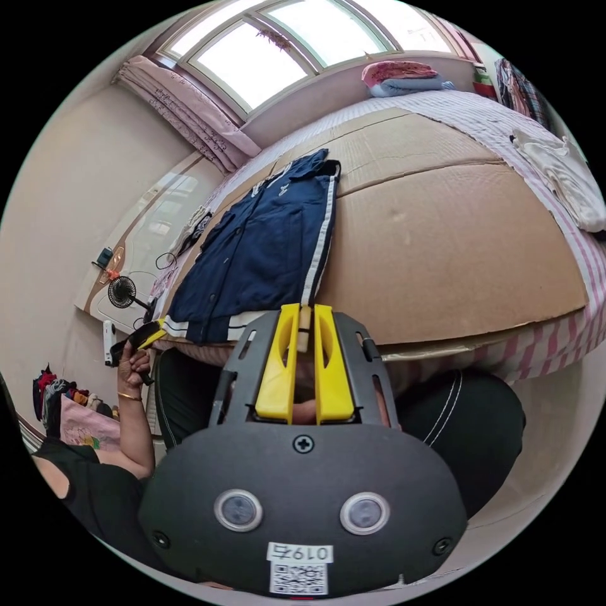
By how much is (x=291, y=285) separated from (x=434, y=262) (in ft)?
0.87

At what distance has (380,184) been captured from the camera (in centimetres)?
34.3

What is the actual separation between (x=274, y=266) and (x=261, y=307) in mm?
106

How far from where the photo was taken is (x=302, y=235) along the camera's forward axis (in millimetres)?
399

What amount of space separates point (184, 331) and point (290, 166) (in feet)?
3.01

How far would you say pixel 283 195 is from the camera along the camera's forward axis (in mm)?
579

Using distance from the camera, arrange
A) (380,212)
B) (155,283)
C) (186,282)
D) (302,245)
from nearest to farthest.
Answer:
1. (380,212)
2. (302,245)
3. (186,282)
4. (155,283)

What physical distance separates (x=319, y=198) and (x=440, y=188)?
311mm

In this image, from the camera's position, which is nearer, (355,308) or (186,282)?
(355,308)

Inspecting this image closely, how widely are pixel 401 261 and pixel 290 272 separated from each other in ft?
0.73

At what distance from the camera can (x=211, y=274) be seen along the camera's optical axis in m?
0.62

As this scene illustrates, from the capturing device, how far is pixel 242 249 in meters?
0.55

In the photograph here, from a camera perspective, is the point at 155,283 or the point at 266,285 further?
the point at 155,283

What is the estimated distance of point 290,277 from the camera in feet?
1.21

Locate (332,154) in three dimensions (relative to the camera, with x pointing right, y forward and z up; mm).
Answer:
(112, 569, 640)

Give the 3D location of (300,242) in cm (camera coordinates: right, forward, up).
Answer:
(-1.1, 39.2, 15.1)

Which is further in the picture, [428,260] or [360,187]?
[360,187]

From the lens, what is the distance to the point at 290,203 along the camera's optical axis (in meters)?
0.52

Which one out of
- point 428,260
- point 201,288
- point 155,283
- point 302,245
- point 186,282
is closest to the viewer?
point 428,260

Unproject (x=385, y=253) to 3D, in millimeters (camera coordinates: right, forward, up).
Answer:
(137, 276, 92)

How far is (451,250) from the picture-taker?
0.21 meters

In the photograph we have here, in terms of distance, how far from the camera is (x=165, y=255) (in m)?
1.65

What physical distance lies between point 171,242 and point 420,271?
2.60 metres
